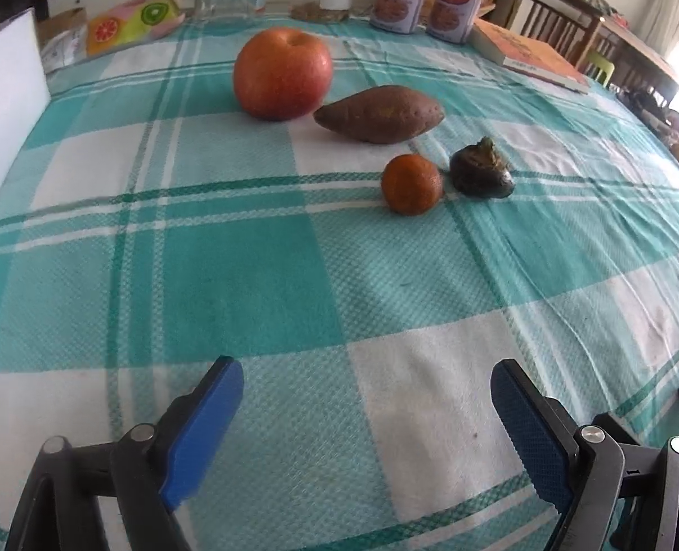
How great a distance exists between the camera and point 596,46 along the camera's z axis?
66.92 inches

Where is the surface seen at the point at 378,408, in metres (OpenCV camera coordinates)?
(0.014, 0.051, 0.126)

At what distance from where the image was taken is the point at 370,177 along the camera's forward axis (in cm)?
19.7

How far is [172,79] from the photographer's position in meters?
0.239

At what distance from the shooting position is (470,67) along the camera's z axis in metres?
0.345

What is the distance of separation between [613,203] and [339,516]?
0.321 metres

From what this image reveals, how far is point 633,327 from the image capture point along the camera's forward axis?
6.47 inches

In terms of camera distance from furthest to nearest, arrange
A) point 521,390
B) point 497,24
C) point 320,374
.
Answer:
point 497,24, point 320,374, point 521,390

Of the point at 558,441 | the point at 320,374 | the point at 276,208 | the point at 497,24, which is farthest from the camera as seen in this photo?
the point at 497,24

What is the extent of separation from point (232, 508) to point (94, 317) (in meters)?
0.098

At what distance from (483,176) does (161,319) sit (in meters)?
0.182

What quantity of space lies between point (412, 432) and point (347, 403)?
0.028 metres

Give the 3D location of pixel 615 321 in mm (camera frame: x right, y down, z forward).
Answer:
(170, 30, 164)

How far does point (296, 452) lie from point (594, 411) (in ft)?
0.477

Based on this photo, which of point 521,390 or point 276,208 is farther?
point 276,208

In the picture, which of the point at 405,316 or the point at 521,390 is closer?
the point at 521,390

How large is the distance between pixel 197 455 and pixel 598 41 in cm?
315.5

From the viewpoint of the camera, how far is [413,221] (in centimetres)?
18.2

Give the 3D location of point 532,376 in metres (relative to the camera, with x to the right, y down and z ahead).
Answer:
(0.088, 0.048, 0.138)

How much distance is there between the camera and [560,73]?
15.09 inches

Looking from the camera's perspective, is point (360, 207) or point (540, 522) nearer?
point (540, 522)

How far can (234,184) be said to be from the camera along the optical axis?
0.587ft

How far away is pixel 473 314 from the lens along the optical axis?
6.09 inches
